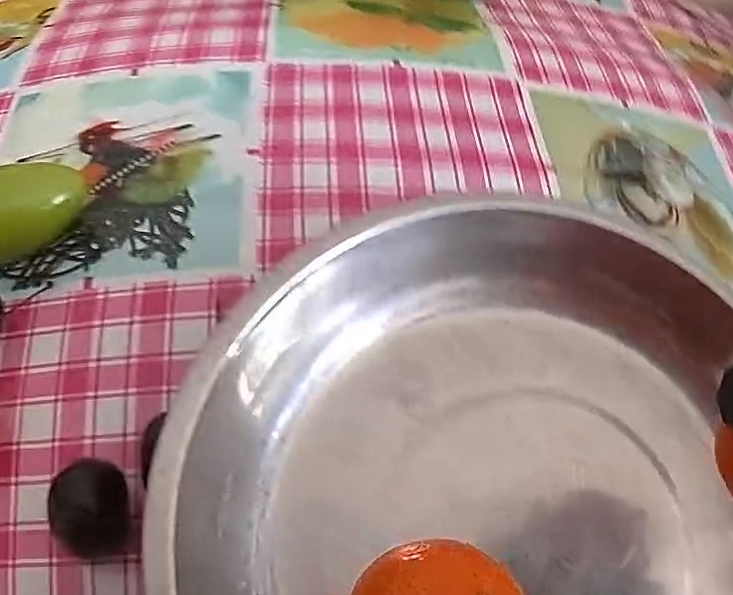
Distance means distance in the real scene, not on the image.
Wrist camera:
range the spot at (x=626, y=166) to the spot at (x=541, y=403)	14.5 centimeters
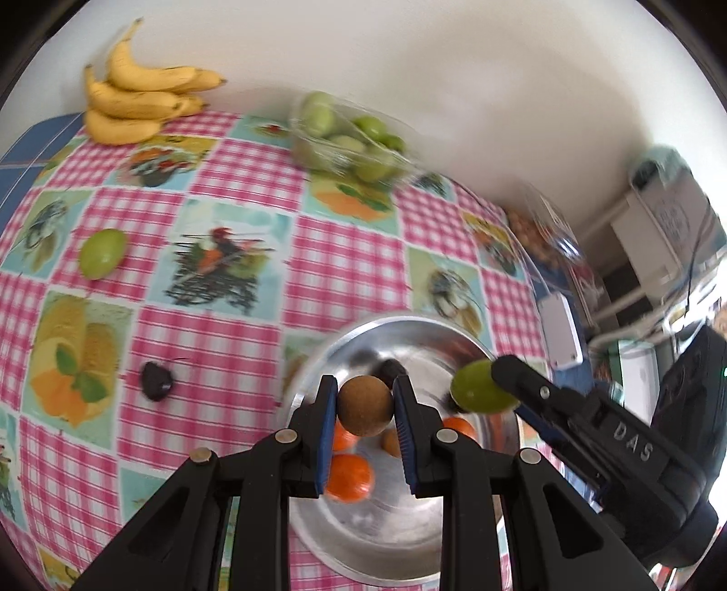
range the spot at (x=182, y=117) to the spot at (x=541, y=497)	51.2 centimeters
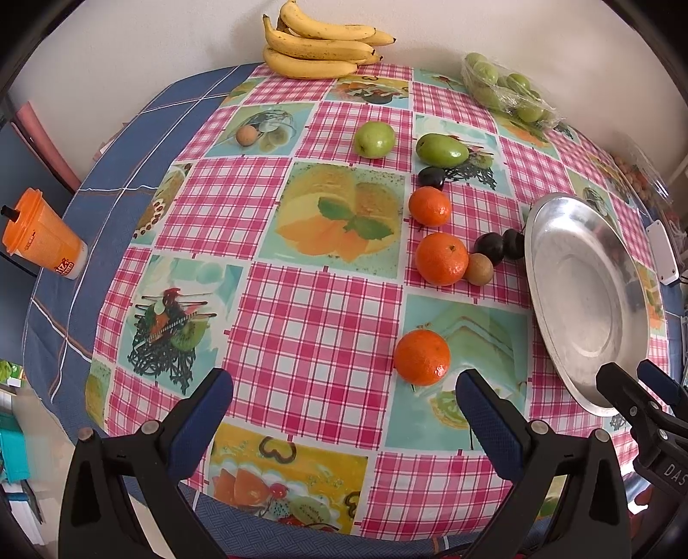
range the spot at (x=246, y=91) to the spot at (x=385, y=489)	53.0 centimeters
